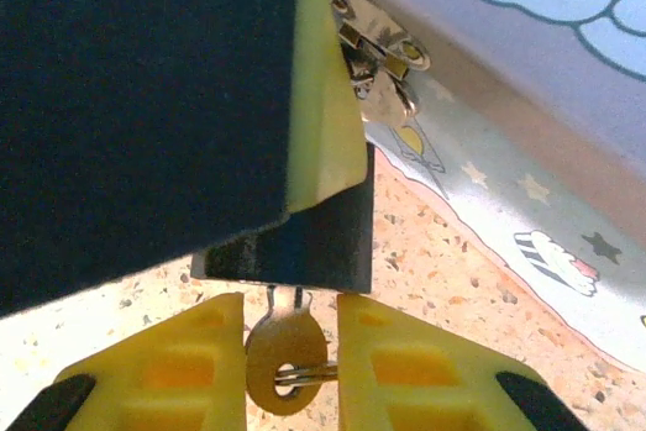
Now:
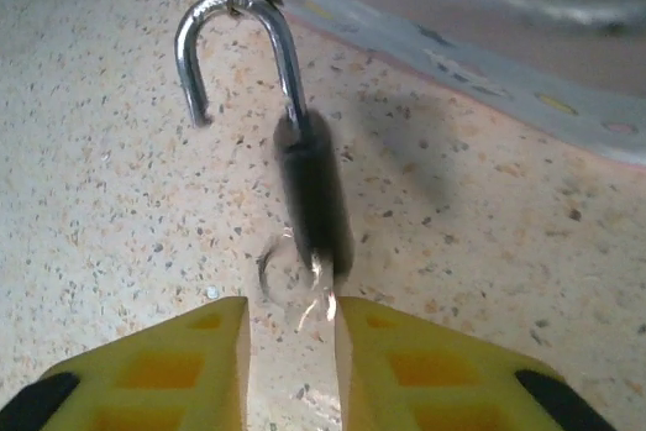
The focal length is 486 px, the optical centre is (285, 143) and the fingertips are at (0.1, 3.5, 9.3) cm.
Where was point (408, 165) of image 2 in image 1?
[456, 297]
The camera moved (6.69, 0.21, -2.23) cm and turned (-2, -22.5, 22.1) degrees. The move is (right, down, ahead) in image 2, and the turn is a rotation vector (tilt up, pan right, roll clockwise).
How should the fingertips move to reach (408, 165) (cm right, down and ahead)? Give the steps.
Same point in image 1: (456, 297)
Lens distortion: small
Corrected for the turn = (456, 297) rotated by (2, 22.5, -22.1) degrees = (775, 181)
Parallax in x = 775 - 408 = 367 px
Pixels from centre = 775 - 285 = 490 px
Depth = (focal length × move right - pixels from centre × move ahead) / parallax = (486 × 6.69 - 490 × (-2.23)) / 367 = (3251.34 - (-1092.7)) / 367 = 4344.04 / 367 = 11.8 cm
Right of the camera = (x - centre x) × depth / focal length = (408 - 285) × 11.8 / 486 = 3.0 cm
Down from the camera = (y - centre y) × depth / focal length = (165 - 143) × 11.8 / 486 = 0.5 cm
Offset = (right, down, depth) - fingertips = (3.0, 0.5, 11.8) - (0.1, 3.5, 9.3) = (2.9, -3.0, 2.5) cm
Between the fingers? no
